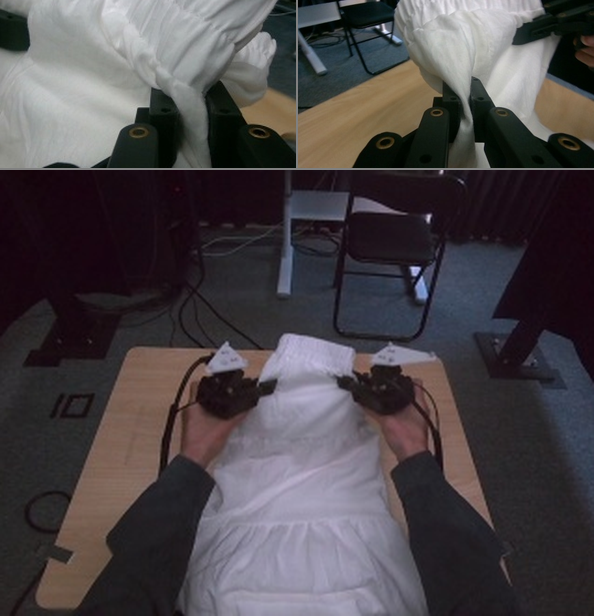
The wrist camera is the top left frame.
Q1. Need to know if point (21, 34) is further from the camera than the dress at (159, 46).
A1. Yes.

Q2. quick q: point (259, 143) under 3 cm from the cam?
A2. No.

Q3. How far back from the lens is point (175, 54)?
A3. About 8.7 cm.

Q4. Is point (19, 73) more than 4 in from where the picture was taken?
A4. Yes.

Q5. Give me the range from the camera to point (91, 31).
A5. About 11.1 cm.

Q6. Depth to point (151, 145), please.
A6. About 6.6 cm.

